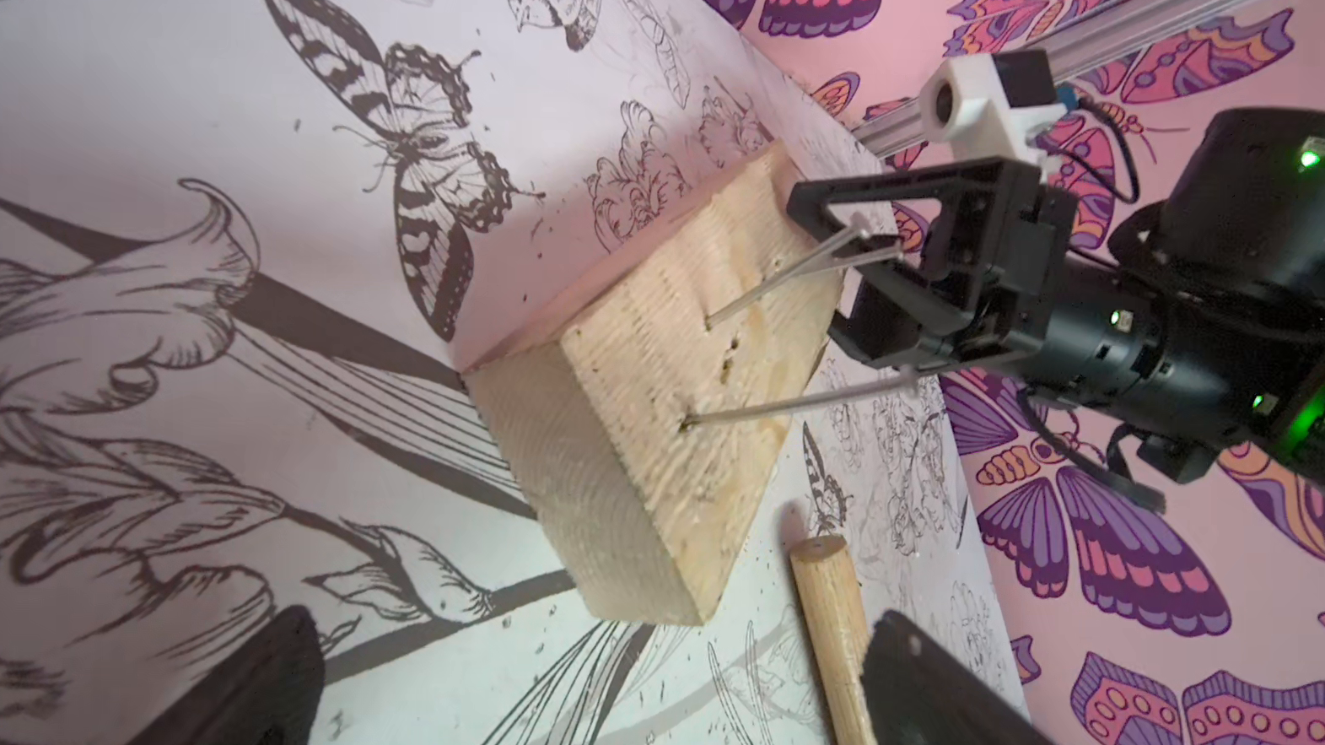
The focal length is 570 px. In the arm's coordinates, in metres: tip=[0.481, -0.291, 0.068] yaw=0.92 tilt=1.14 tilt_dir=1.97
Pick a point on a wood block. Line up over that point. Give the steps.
Wood block: at (643, 489)
Going straight down, the gripper lands at: (421, 632)
Gap right in the image ≈ 0.030 m
Gap up in the image ≈ 0.029 m
Image right, in the arm's axes = (cos(yaw), sin(yaw)) = (cos(0.92), sin(0.92)) = (0.606, 0.796)
Image up, in the arm's axes = (-sin(yaw), cos(yaw)) = (-0.796, 0.606)
Move = gap right × image right + gap up × image up = 0.030 × (0.606, 0.796) + 0.029 × (-0.796, 0.606) = (-0.005, 0.041) m
Target = tip + move = (0.481, -0.291) + (-0.005, 0.041) = (0.476, -0.250) m
Distance to move = √((-0.005)² + 0.041²) = 0.041 m
Lined up already (within 0.02 m)? 0.041 ≥ 0.02, so no
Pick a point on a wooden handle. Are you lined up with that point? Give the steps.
Wooden handle: at (822, 567)
Going straight down, the gripper lands at: (421, 632)
Gap right in the image ≈ 0.182 m
Gap up in the image ≈ 0.020 m
Image right, in the arm's axes = (cos(yaw), sin(yaw)) = (cos(0.92), sin(0.92)) = (0.606, 0.796)
Image up, in the arm's axes = (-sin(yaw), cos(yaw)) = (-0.796, 0.606)
Move = gap right × image right + gap up × image up = 0.182 × (0.606, 0.796) + 0.020 × (-0.796, 0.606) = (0.094, 0.157) m
Target = tip + move = (0.481, -0.291) + (0.094, 0.157) = (0.575, -0.134) m
Distance to move = √(0.094² + 0.157²) = 0.183 m
Lined up (within 0.02 m)? 0.183 ≥ 0.02, so no
